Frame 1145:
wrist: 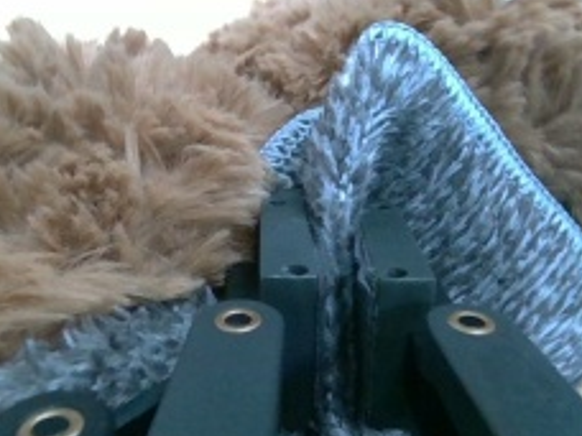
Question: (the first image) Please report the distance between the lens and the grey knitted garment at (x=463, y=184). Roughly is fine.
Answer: It's about 0.11 metres away.

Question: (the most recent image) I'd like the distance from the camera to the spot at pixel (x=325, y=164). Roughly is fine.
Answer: Looks like 0.10 metres.

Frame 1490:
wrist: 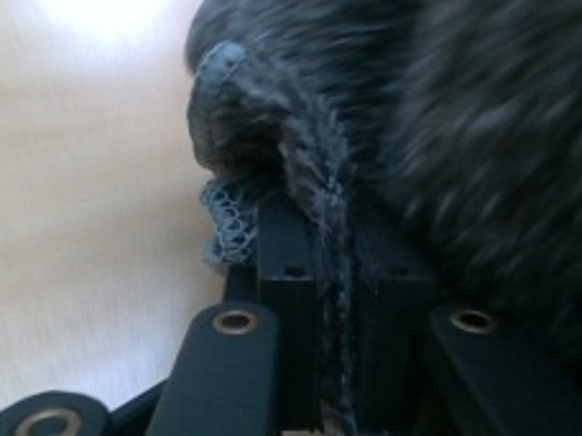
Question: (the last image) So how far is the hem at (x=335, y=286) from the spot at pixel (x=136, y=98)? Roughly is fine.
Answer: That's roughly 0.13 metres.

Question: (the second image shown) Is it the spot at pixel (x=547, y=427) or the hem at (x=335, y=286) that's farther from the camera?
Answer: Looks like the hem at (x=335, y=286).

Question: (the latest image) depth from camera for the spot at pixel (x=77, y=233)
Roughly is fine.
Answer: The spot at pixel (x=77, y=233) sits about 0.16 metres away.

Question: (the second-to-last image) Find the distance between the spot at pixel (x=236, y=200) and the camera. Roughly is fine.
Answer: 0.10 metres.

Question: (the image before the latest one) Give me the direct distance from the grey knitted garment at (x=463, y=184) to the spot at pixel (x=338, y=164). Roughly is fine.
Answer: Approximately 0.03 metres.

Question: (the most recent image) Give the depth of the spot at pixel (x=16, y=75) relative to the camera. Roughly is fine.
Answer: The depth is 0.19 metres.

